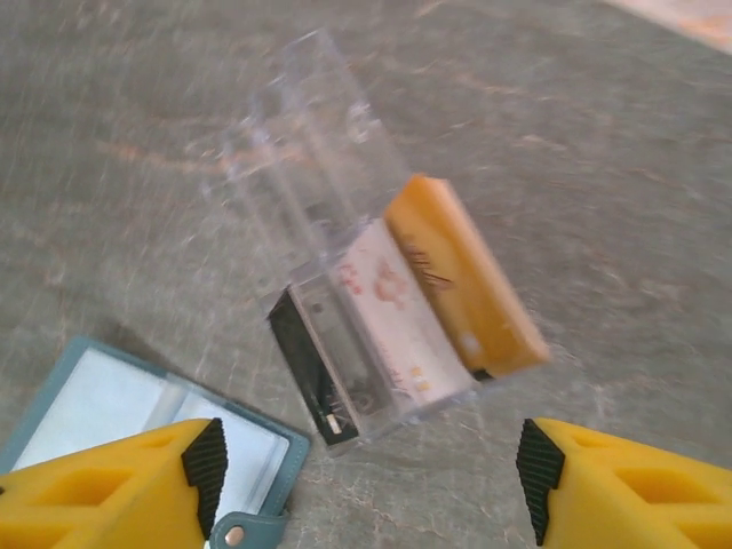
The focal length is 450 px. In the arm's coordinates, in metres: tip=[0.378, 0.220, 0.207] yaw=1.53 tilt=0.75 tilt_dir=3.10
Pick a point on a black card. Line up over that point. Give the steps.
Black card: pixel (309, 366)
Where the gripper would land: (372, 417)
Error right in the picture ≈ -0.034 m
Error up in the picture ≈ 0.028 m
Picture right, in the arm's axes = (cos(yaw), sin(yaw)) = (cos(1.53), sin(1.53)) = (0.041, 0.999)
Picture up, in the arm's axes = (-sin(yaw), cos(yaw)) = (-0.999, 0.041)
Move = error right × picture right + error up × picture up = -0.034 × (0.041, 0.999) + 0.028 × (-0.999, 0.041) = (-0.029, -0.033) m
Goal = tip + move = (0.378, 0.220) + (-0.029, -0.033) = (0.349, 0.187) m
Distance to move = √((-0.029)² + (-0.033)²) = 0.044 m
Lined up before moving (within 0.02 m)? 0.044 ≥ 0.02, so no
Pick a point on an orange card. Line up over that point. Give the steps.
Orange card: pixel (458, 275)
Where the gripper would land: (372, 417)
Error right in the picture ≈ 0.037 m
Error up in the picture ≈ 0.060 m
Picture right, in the arm's axes = (cos(yaw), sin(yaw)) = (cos(1.53), sin(1.53)) = (0.041, 0.999)
Picture up, in the arm's axes = (-sin(yaw), cos(yaw)) = (-0.999, 0.041)
Move = error right × picture right + error up × picture up = 0.037 × (0.041, 0.999) + 0.060 × (-0.999, 0.041) = (-0.058, 0.039) m
Goal = tip + move = (0.378, 0.220) + (-0.058, 0.039) = (0.320, 0.259) m
Distance to move = √((-0.058)² + 0.039²) = 0.070 m
Lined up before moving (within 0.02 m)? 0.070 ≥ 0.02, so no
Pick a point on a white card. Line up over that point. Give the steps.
White card: pixel (395, 315)
Where the gripper would land: (372, 417)
Error right in the picture ≈ 0.011 m
Error up in the picture ≈ 0.047 m
Picture right, in the arm's axes = (cos(yaw), sin(yaw)) = (cos(1.53), sin(1.53)) = (0.041, 0.999)
Picture up, in the arm's axes = (-sin(yaw), cos(yaw)) = (-0.999, 0.041)
Move = error right × picture right + error up × picture up = 0.011 × (0.041, 0.999) + 0.047 × (-0.999, 0.041) = (-0.047, 0.013) m
Goal = tip + move = (0.378, 0.220) + (-0.047, 0.013) = (0.331, 0.233) m
Distance to move = √((-0.047)² + 0.013²) = 0.049 m
Lined up before moving (within 0.02 m)? 0.049 ≥ 0.02, so no
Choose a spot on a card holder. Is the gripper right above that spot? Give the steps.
Card holder: pixel (114, 400)
Where the gripper would land: (372, 417)
Error right in the picture ≈ -0.152 m
Error up in the picture ≈ 0.009 m
Picture right, in the arm's axes = (cos(yaw), sin(yaw)) = (cos(1.53), sin(1.53)) = (0.041, 0.999)
Picture up, in the arm's axes = (-sin(yaw), cos(yaw)) = (-0.999, 0.041)
Move = error right × picture right + error up × picture up = -0.152 × (0.041, 0.999) + 0.009 × (-0.999, 0.041) = (-0.015, -0.151) m
Goal = tip + move = (0.378, 0.220) + (-0.015, -0.151) = (0.363, 0.069) m
Distance to move = √((-0.015)² + (-0.151)²) = 0.152 m
Lined up (within 0.02 m)? 0.152 ≥ 0.02, so no
